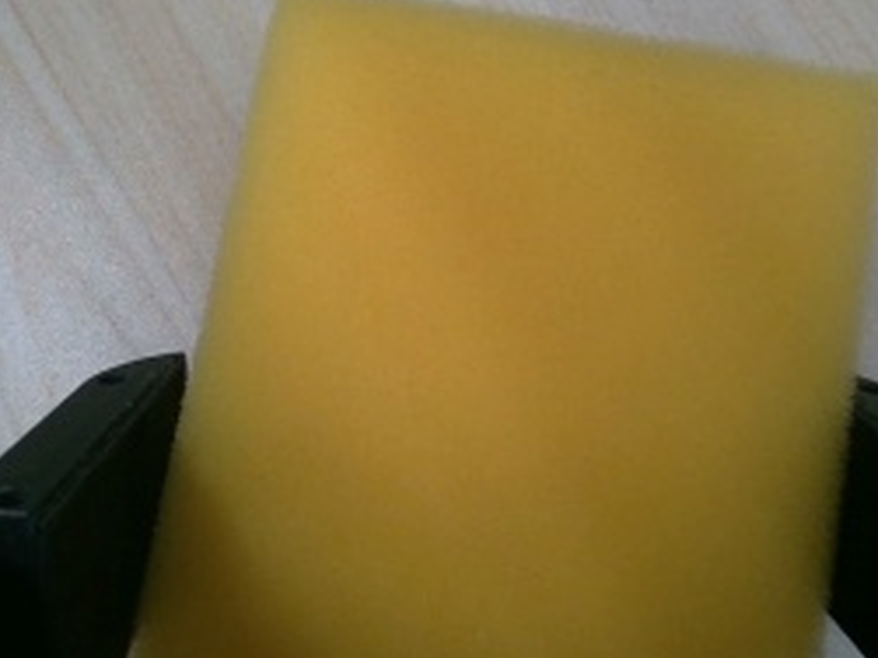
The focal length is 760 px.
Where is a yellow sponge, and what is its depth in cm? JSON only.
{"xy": [491, 540], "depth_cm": 7.2}
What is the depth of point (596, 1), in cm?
11.8
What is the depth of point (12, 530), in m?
0.061
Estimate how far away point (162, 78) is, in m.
0.119
